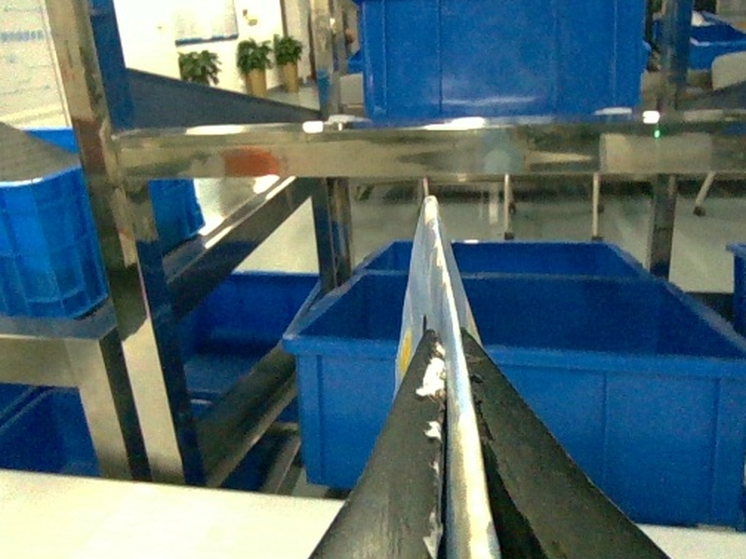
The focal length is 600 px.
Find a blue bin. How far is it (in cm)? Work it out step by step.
Pixel: (564, 27)
Endpoints: (364, 55), (642, 36)
Size in the image = sqrt((642 - 364)**2 + (55 - 36)**2) = 279 px
Real size ~ 32.6 cm
Depth = focal length * real size / size in the image = 600 * 32.6 / 279 = 70.1 cm
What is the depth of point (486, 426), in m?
0.076
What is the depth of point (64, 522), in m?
0.553
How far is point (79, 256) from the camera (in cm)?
66.2
